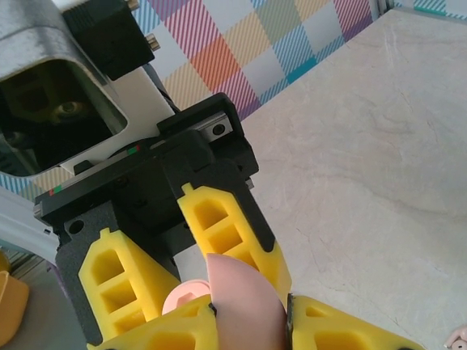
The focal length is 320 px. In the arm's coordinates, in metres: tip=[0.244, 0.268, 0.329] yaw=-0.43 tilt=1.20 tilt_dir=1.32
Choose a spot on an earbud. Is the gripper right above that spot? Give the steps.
Earbud: at (460, 347)
Where the gripper would land: (256, 314)
Error right in the image ≈ 0.083 m
Error up in the image ≈ 0.054 m (as if seen from straight overhead; perspective puts the point's pixel below the landing spot)
Image right, in the arm's axes = (cos(yaw), sin(yaw)) = (cos(-0.43), sin(-0.43)) = (0.909, -0.417)
Image up, in the arm's axes = (-sin(yaw), cos(yaw)) = (0.417, 0.909)
Move = error right · image right + error up · image up = 0.083 · (0.909, -0.417) + 0.054 · (0.417, 0.909) = (0.098, 0.014) m
Target = tip + move = (0.244, 0.268) + (0.098, 0.014) = (0.342, 0.282) m
Length of the move = √(0.098² + 0.014²) = 0.099 m
Lined up (within 0.02 m)? 0.099 ≥ 0.02, so no
